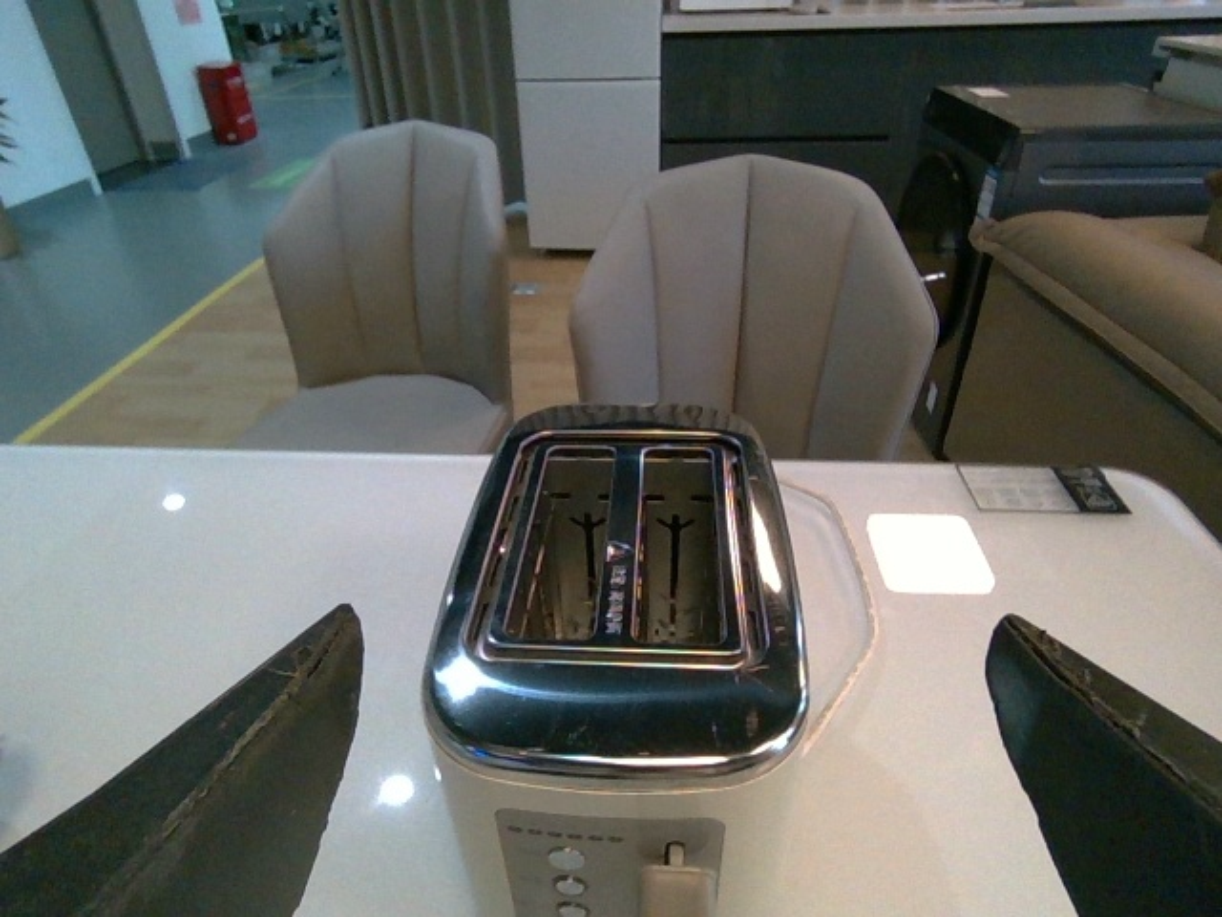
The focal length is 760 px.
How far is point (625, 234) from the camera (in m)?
1.060
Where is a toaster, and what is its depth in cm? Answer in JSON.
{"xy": [617, 702], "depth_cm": 28.3}
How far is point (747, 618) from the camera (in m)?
0.318
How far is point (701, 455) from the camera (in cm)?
42.7
